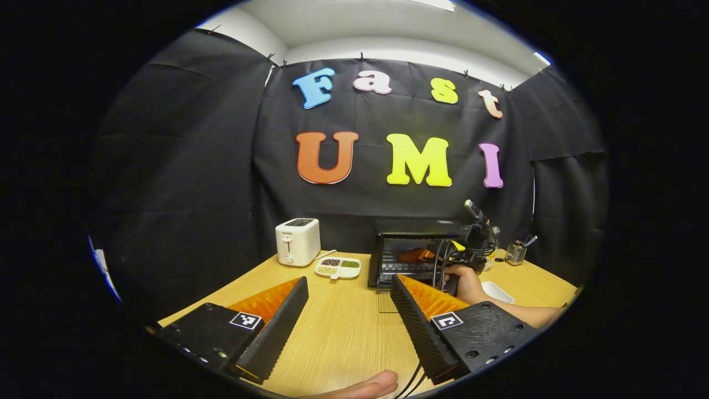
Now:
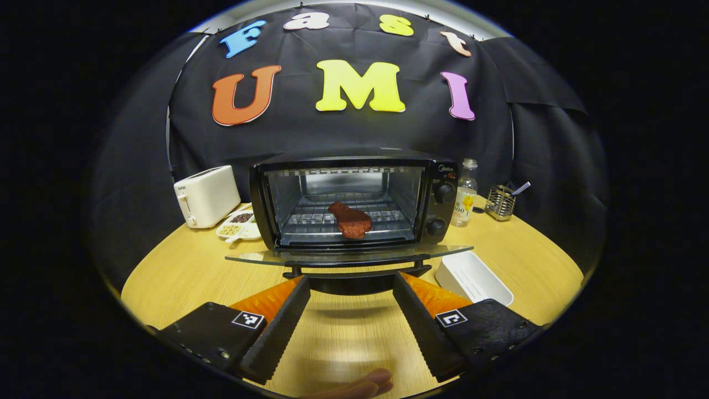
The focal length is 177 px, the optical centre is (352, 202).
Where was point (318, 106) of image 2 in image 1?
[388, 179]
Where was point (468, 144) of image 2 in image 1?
[497, 207]
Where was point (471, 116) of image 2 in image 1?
[500, 184]
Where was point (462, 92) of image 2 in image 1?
[495, 161]
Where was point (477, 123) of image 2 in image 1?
[504, 188]
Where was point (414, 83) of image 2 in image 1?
[459, 158]
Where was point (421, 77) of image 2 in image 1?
[464, 151]
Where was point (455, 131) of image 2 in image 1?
[487, 198]
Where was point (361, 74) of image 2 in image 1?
[420, 151]
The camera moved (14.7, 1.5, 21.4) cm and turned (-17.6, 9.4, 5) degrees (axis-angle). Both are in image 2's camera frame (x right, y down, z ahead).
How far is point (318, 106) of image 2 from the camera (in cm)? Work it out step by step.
Match in image 1: (388, 179)
Lens distortion: too large to triangulate
Depth: about 54.8 cm
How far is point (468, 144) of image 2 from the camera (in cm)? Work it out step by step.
Match in image 1: (497, 207)
Lens distortion: too large to triangulate
Depth: about 64.4 cm
